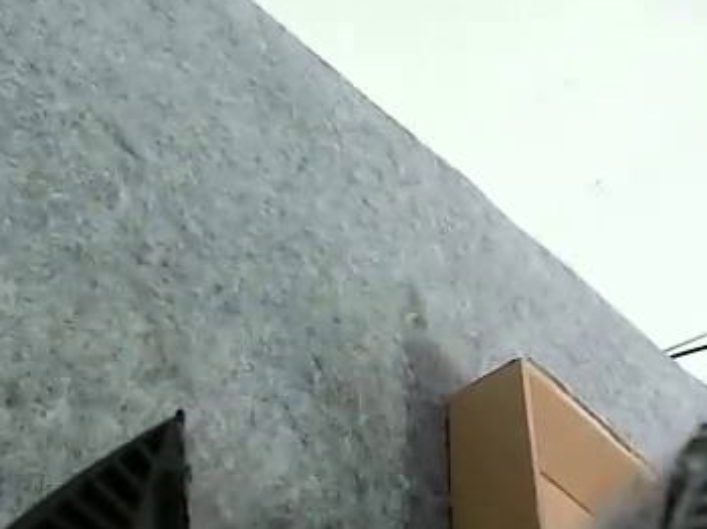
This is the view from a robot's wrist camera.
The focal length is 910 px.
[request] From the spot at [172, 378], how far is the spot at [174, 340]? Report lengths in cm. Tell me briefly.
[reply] 1.5 cm
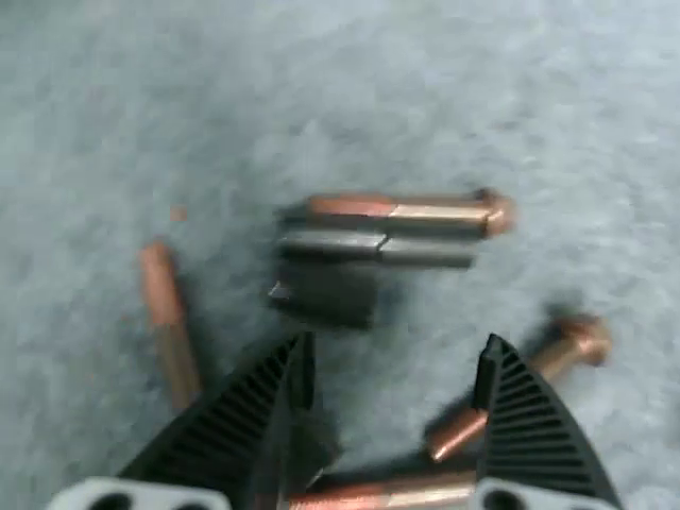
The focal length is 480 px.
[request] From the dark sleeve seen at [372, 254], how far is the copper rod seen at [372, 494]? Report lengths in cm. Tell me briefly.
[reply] 7.2 cm
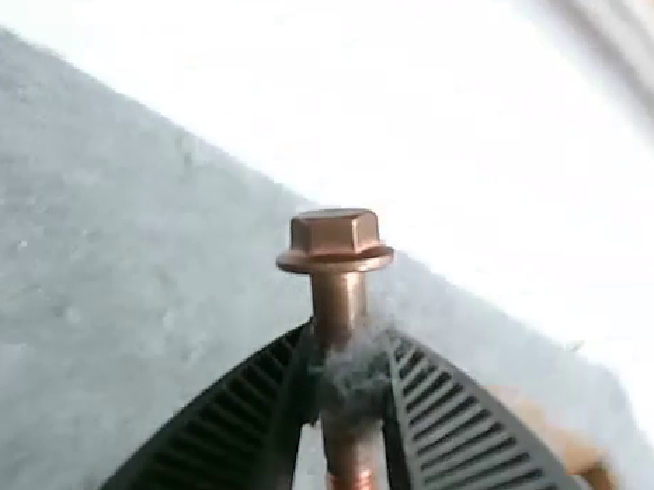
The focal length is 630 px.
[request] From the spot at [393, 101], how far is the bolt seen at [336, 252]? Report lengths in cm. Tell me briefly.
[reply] 38.7 cm
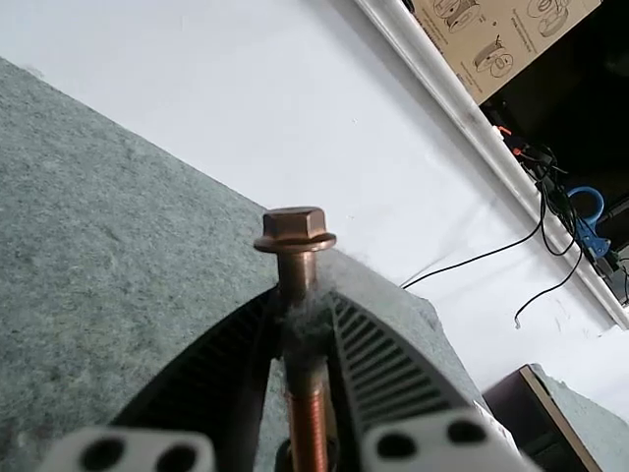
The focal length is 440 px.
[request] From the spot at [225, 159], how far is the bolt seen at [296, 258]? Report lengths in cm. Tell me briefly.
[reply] 40.4 cm
